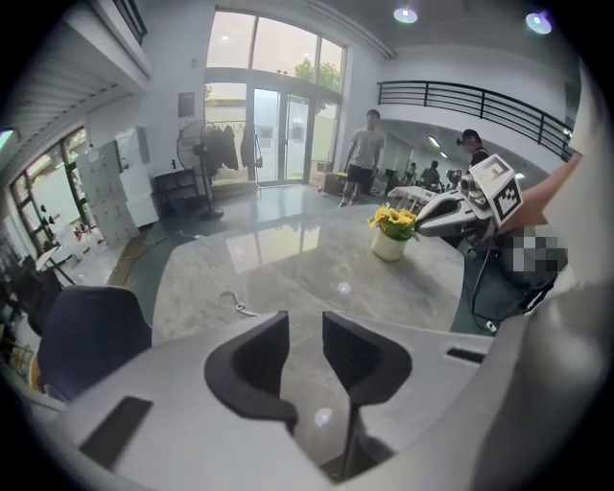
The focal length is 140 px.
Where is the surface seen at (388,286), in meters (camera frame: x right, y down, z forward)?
(0.240, 0.125, 0.375)

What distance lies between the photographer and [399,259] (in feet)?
1.574

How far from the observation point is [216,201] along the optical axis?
107.86 inches

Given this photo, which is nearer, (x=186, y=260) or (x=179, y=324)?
(x=179, y=324)

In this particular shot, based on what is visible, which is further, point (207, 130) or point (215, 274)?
point (207, 130)

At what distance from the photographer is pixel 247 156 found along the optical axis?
9.251 ft

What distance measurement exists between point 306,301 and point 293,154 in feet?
13.668

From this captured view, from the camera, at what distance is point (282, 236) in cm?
51.6

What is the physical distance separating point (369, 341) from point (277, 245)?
43.0cm

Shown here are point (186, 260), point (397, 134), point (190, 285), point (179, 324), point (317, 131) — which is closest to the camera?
point (179, 324)

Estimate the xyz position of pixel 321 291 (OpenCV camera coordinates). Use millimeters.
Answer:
(42, 119, 347)

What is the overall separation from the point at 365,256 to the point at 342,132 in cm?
482.5

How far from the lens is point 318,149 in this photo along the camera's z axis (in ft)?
12.698

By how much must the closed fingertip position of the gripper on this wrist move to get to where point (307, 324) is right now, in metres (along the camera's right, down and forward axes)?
(-0.003, 0.114, 0.162)

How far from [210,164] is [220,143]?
44.3 centimetres

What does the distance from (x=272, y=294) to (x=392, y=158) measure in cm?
744.9

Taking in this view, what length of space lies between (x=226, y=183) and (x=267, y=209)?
1345 millimetres

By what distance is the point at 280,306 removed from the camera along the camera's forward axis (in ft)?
0.981

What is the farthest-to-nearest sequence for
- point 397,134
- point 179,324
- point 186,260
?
point 397,134
point 186,260
point 179,324

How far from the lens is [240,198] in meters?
2.949

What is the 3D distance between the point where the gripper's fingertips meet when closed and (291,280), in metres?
0.259

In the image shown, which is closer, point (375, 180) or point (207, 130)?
point (207, 130)

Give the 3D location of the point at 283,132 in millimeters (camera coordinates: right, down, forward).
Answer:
(-540, -2794, 3117)

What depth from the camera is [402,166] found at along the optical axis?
227.61 inches

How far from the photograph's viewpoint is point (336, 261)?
0.442 meters

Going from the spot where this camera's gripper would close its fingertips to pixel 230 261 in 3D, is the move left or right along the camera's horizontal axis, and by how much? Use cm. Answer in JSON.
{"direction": "left", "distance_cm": 22.4}

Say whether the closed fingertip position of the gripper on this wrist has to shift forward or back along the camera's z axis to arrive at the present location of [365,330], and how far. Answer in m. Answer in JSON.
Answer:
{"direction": "back", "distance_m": 0.034}
